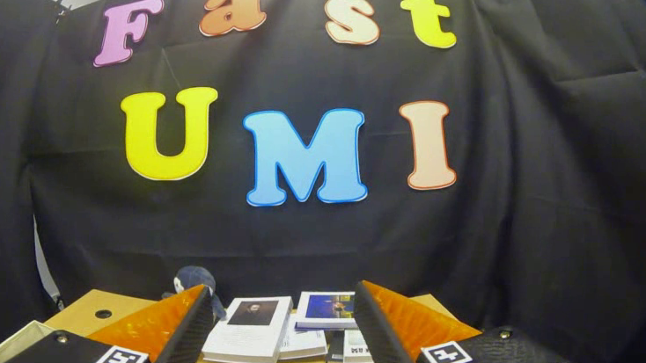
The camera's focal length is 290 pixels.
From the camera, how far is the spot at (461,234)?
88.4 cm
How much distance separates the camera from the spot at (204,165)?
83.1 cm
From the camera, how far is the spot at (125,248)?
78.9 cm
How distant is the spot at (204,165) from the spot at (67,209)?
59.5 cm
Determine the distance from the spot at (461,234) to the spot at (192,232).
88.0 cm
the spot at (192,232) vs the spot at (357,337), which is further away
The spot at (192,232)
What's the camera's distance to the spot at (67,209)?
74.5 cm
